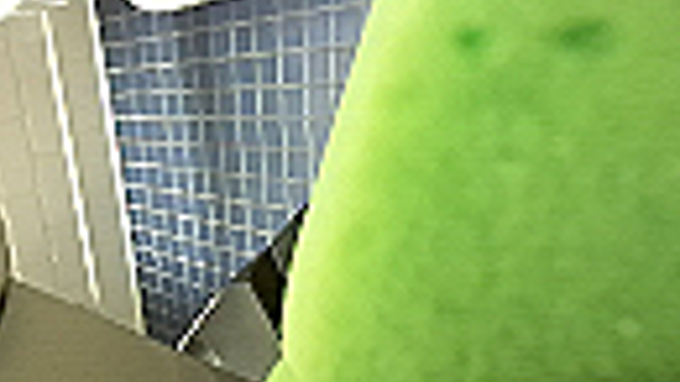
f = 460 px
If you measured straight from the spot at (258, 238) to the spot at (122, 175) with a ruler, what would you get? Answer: 45.8 cm
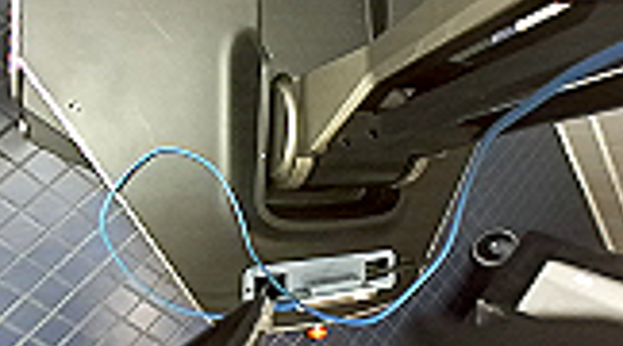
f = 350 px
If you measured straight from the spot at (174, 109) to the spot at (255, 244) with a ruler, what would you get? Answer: 17.4 cm
